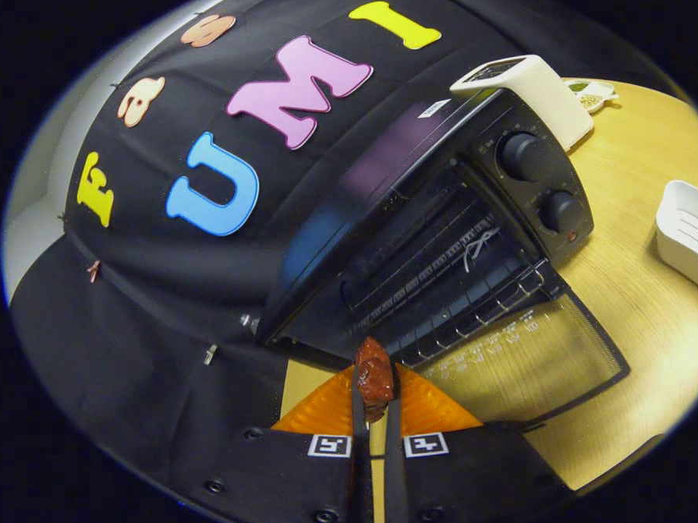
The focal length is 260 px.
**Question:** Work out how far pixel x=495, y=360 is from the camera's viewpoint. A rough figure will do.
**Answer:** 8 inches

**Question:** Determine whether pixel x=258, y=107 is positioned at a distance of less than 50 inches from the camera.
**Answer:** Yes

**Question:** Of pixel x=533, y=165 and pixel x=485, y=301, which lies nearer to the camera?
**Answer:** Pixel x=533, y=165

